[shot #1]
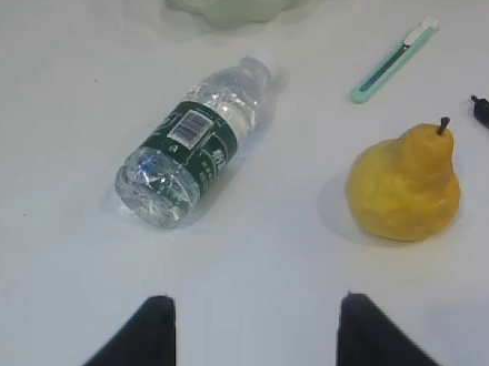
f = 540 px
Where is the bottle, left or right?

Left

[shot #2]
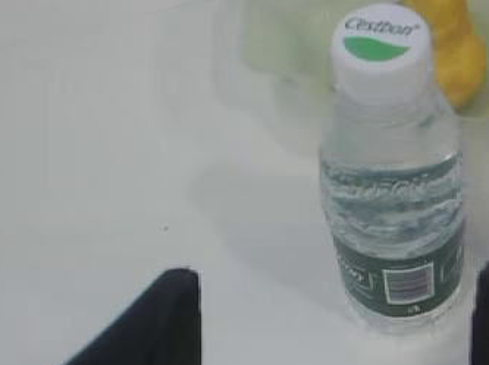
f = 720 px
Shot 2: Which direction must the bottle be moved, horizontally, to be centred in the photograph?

Left

